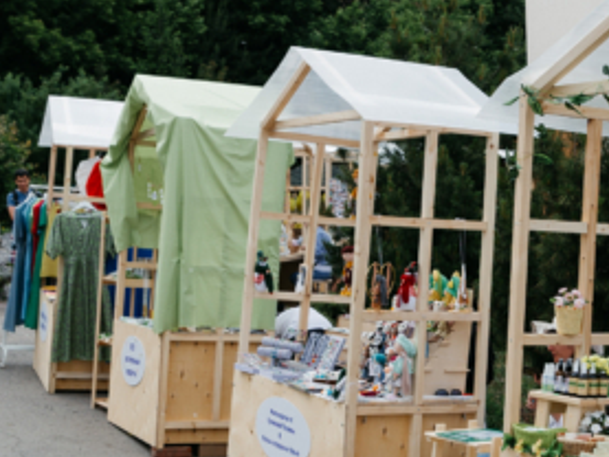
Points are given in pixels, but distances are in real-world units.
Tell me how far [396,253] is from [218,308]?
1543 millimetres

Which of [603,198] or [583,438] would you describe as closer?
[583,438]

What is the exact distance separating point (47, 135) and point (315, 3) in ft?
70.6

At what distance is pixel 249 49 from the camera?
34464 millimetres

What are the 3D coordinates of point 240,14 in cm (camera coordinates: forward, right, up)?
(3386, -179, 617)

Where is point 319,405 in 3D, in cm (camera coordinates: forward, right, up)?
(694, 10, -105)

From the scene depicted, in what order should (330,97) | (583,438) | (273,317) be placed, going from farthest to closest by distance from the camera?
(273,317)
(330,97)
(583,438)

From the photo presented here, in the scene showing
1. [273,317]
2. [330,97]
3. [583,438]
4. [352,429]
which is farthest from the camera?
[273,317]

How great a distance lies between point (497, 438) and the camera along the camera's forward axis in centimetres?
576

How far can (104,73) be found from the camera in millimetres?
31579

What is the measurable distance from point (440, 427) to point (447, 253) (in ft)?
9.29

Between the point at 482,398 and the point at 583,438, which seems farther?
the point at 482,398

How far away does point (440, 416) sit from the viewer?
275 inches

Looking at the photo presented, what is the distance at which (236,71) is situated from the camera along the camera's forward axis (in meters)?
33.8

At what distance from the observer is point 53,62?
31.7m

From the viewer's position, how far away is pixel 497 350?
875 centimetres

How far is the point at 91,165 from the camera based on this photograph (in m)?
12.6

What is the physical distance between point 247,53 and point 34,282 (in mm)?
21463

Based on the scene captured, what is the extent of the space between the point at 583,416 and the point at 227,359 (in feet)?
15.5

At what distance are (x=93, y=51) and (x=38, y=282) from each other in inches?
763

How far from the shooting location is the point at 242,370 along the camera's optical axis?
7.89 meters

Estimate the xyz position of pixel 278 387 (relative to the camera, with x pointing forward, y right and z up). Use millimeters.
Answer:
(7413, -157, -1006)

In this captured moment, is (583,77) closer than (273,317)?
Yes
